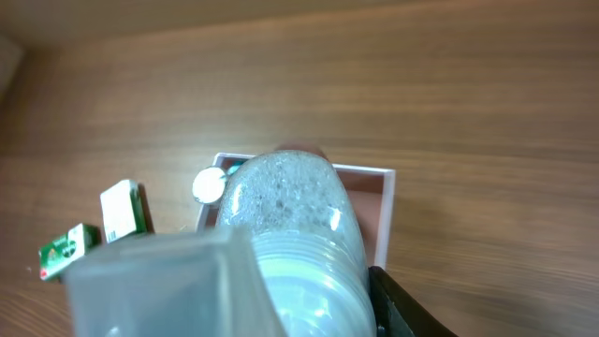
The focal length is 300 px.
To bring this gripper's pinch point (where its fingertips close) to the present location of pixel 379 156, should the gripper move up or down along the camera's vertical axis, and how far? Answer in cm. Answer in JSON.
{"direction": "up", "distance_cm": 4.8}

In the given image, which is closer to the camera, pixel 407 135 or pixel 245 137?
pixel 407 135

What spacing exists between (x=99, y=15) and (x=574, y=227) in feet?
2.589

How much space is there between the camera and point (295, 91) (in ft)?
1.498

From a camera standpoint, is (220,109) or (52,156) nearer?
(220,109)

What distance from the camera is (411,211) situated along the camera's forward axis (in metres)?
0.352

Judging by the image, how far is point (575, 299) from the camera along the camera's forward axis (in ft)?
0.931

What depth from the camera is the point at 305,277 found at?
6.9cm

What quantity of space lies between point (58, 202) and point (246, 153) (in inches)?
14.33

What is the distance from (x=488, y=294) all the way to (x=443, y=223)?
0.262ft

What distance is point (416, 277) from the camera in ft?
1.077

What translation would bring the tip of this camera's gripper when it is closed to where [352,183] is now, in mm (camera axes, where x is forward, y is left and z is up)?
(248, -63, 17)

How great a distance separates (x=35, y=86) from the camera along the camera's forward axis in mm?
670

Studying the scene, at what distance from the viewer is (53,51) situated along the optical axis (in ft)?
2.278

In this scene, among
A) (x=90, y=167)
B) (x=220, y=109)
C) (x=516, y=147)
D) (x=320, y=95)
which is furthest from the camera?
(x=90, y=167)

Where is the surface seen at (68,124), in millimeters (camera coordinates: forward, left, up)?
(589, 447, 83)

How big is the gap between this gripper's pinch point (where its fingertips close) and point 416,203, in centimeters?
29.4

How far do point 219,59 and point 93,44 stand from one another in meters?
0.347

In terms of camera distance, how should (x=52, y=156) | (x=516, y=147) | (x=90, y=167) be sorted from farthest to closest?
(x=52, y=156) → (x=90, y=167) → (x=516, y=147)

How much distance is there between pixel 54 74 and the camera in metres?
0.662

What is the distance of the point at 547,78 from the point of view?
14.04 inches

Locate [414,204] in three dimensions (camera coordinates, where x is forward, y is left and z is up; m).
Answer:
(0.353, -0.137, -0.043)

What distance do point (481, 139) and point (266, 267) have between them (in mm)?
368

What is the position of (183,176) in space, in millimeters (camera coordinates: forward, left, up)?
(465, 173, -14)

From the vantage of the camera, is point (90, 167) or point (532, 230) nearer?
point (532, 230)

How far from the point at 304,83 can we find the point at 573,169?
0.338 metres

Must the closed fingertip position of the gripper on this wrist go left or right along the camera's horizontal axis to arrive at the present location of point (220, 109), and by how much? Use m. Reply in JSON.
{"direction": "left", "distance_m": 0.122}
